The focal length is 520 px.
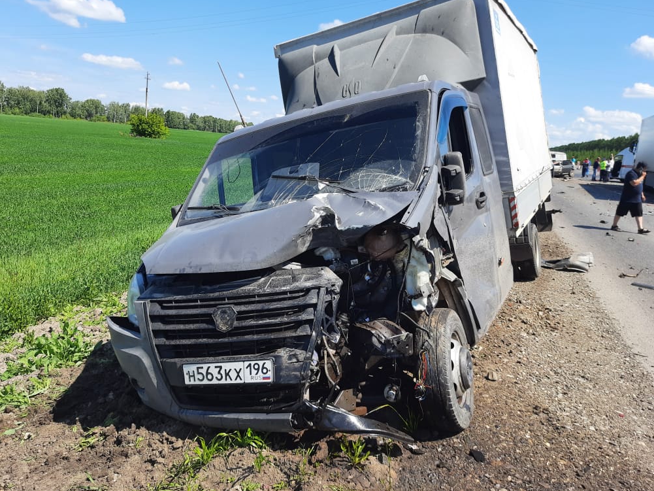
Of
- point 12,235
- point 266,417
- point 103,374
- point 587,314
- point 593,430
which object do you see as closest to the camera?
point 266,417

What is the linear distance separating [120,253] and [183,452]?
280 inches

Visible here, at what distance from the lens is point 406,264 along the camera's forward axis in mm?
3385

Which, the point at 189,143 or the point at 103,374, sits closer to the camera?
the point at 103,374

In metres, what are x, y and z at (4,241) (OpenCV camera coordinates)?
(-6.79, -0.08, 10.88)

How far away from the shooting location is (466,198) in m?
4.27

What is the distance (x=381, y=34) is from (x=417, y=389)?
4429 mm

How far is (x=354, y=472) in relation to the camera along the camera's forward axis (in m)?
3.13

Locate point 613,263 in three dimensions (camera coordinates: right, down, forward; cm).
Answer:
(509, 32, 922)

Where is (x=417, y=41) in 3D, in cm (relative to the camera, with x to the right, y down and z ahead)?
(102, -228, 576)

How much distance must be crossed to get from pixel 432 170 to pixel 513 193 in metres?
2.40

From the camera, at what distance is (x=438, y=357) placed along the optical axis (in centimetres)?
329

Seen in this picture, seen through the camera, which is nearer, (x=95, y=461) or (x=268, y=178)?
(x=95, y=461)

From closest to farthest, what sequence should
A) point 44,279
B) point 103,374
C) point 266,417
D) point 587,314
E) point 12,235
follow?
point 266,417
point 103,374
point 587,314
point 44,279
point 12,235

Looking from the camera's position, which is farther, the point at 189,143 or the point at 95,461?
the point at 189,143

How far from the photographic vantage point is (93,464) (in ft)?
10.7

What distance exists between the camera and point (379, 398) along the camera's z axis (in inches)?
131

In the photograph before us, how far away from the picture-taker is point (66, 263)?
8954 mm

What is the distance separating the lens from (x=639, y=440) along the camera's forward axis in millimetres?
3524

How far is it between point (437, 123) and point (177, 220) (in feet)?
7.58

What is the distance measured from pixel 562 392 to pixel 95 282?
6.32 m

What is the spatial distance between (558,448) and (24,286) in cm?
708

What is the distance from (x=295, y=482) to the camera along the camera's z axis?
118 inches
